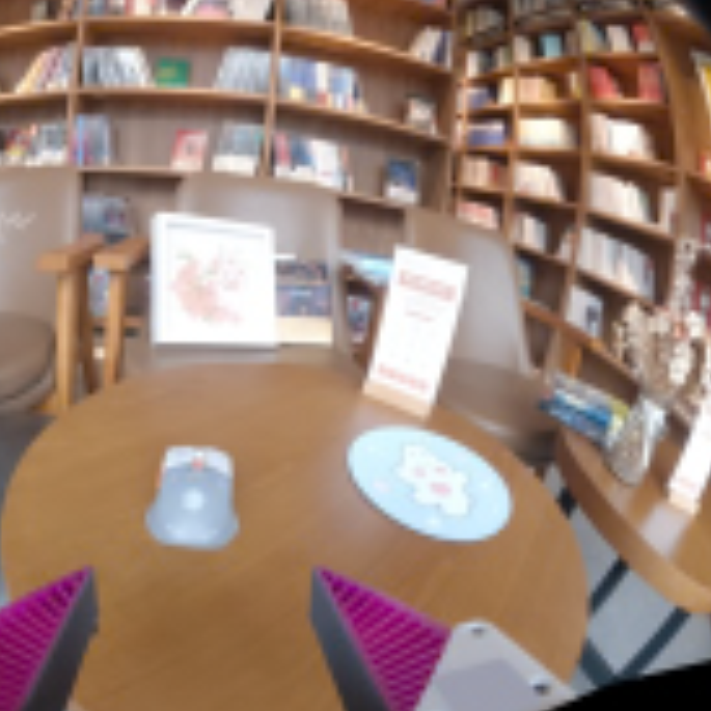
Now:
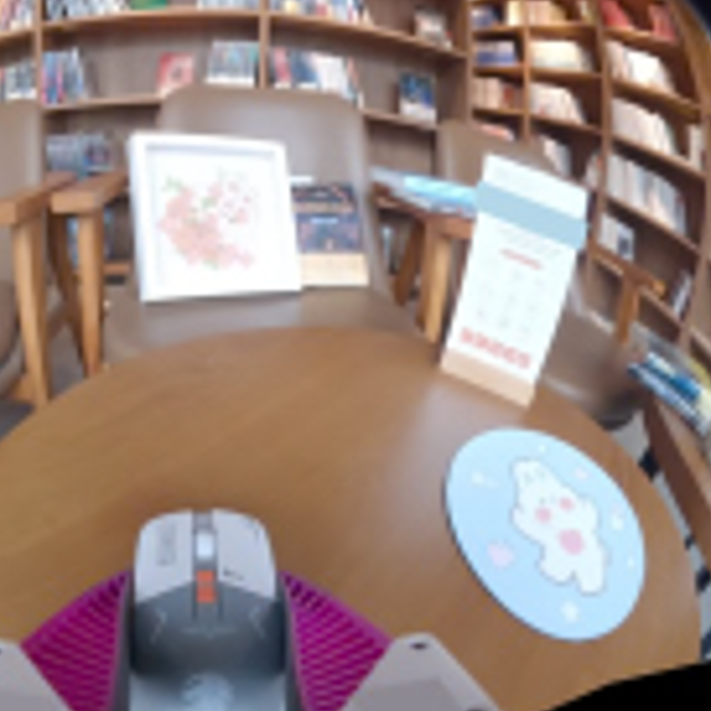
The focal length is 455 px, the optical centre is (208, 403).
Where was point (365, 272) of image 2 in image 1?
[330, 334]
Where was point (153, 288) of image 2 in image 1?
[163, 333]
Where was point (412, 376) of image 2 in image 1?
[341, 395]
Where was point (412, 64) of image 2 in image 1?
[401, 149]
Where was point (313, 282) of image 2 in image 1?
[288, 340]
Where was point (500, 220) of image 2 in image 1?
[405, 288]
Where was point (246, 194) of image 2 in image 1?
[240, 267]
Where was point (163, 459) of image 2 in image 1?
[175, 422]
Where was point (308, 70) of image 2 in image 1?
[306, 154]
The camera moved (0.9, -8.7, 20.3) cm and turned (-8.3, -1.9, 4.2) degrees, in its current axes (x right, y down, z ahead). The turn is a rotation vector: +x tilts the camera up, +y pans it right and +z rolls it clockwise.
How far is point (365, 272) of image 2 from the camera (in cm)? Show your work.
Same point in image 1: (330, 334)
Lens distortion: too large to triangulate
Estimated depth ≈ 80.9 cm
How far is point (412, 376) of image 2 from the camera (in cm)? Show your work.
Same point in image 1: (341, 395)
Lens distortion: too large to triangulate
Estimated depth ≈ 39.5 cm
